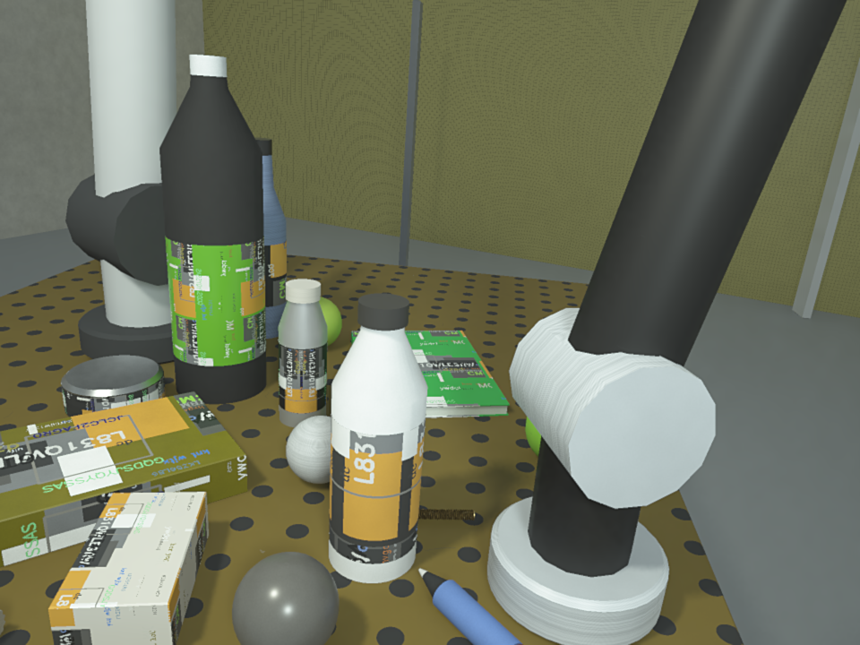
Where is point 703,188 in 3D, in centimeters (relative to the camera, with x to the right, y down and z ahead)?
(13.2, -6.5, 31.6)

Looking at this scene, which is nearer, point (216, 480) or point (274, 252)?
point (216, 480)

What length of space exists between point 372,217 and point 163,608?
4113 mm

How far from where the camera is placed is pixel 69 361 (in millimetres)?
694

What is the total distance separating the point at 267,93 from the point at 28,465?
14.453ft

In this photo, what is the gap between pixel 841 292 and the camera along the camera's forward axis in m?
3.287

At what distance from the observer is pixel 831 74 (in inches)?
120.44

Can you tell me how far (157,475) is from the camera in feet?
1.490

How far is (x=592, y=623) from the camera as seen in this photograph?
368 millimetres

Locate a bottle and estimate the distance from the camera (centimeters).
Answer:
(214,241), 57.4 centimeters

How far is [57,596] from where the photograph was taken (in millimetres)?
343

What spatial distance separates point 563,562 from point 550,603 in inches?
1.03

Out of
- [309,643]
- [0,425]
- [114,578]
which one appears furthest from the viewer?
[0,425]

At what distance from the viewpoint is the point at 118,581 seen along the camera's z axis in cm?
35.5

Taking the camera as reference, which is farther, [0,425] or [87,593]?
[0,425]

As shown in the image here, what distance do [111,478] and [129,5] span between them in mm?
436

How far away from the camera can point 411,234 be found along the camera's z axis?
4266 mm

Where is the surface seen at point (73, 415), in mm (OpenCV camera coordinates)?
(-312, 81, 572)
